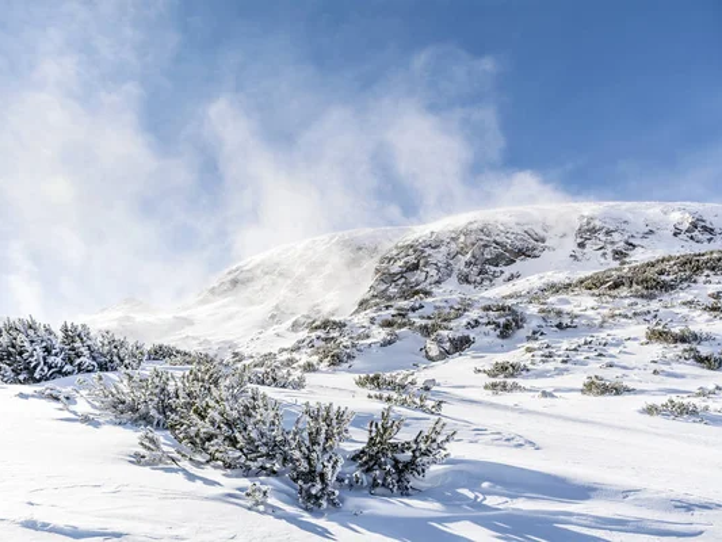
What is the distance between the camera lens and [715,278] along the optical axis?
18.5 metres

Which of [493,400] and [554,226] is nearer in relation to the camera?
[493,400]

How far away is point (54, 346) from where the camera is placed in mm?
9599

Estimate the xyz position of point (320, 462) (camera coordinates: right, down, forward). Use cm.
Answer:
(-30, 143, 322)

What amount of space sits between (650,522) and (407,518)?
1645 mm

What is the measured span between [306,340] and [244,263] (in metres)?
48.9

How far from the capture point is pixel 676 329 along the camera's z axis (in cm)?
1295

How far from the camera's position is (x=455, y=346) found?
15.4 meters

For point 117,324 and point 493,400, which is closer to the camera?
point 493,400

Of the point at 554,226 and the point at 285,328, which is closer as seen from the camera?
the point at 285,328

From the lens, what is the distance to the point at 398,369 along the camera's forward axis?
14.8 meters

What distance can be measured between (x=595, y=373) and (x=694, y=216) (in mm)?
35086

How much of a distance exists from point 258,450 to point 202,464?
2.06 ft

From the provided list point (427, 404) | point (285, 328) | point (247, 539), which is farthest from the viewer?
point (285, 328)

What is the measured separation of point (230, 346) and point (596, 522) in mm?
29304

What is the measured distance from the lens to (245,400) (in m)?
3.95

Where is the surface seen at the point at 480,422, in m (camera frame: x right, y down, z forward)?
(1.88, 2.39, 6.82)

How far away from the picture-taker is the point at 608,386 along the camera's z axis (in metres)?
9.33

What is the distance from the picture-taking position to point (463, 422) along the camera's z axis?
6.49 metres

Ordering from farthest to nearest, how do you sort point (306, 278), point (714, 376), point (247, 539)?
point (306, 278) → point (714, 376) → point (247, 539)

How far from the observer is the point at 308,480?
3.25 m

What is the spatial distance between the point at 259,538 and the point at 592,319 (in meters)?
16.3

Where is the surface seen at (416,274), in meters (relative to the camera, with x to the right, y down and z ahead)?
(5.23, 0.33, 40.66)
